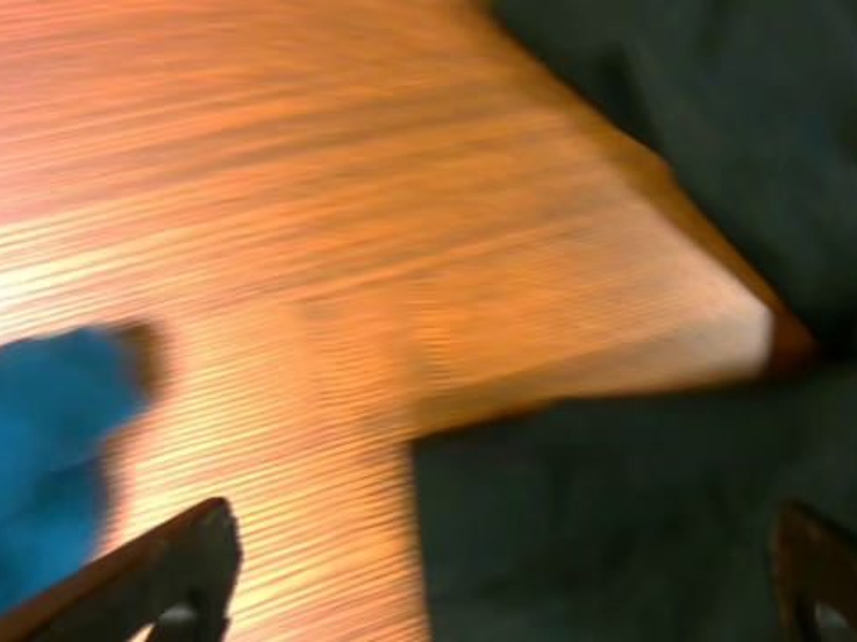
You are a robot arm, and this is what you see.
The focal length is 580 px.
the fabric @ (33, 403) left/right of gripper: left
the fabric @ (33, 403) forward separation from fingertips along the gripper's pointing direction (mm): 56
